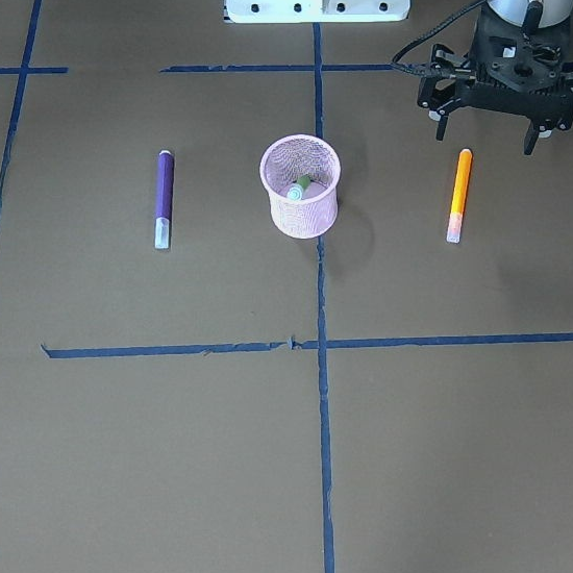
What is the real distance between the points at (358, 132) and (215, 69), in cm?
22.2
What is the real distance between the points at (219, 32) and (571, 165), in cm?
52.1
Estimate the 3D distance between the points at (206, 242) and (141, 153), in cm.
15.4
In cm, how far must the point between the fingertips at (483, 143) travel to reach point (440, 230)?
17.6
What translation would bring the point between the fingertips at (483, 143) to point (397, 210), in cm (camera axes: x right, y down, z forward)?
-8.4, 5.9, 16.2
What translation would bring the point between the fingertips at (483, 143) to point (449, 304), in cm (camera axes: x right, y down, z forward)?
-2.3, 17.5, 11.6
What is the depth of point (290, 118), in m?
0.961
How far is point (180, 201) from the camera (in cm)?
89.9
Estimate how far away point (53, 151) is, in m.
0.923
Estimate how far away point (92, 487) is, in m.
0.758
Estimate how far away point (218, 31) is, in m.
1.015
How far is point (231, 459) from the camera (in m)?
0.780
